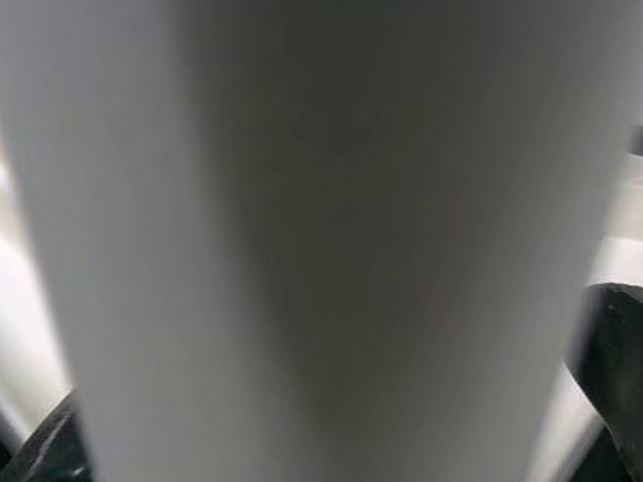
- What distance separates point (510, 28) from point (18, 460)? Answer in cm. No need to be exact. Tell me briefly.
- It comes to 7 cm.
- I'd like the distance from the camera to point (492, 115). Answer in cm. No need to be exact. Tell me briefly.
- Maybe 6 cm.
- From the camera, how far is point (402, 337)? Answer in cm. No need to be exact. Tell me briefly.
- That's 6 cm.
